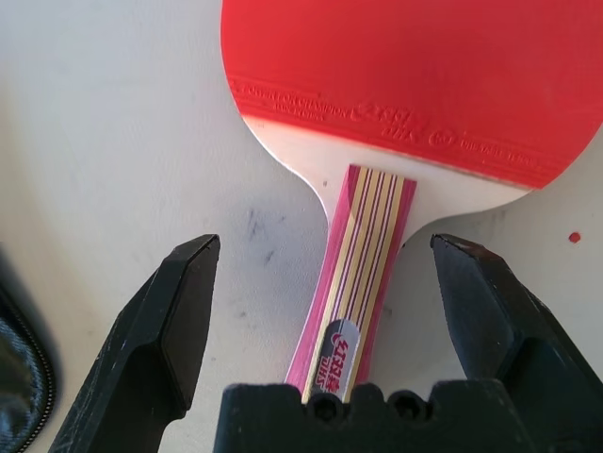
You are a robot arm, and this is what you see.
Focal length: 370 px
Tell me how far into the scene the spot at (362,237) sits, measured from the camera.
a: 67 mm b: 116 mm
b
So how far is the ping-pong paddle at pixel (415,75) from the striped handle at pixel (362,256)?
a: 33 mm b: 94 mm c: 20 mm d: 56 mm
d
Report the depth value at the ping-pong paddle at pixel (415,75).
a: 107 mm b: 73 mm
a
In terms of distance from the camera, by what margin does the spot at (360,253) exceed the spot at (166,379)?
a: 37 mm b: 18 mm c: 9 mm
a
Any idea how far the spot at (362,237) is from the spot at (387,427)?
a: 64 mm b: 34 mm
a
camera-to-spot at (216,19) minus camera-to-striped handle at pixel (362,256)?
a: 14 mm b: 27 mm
b
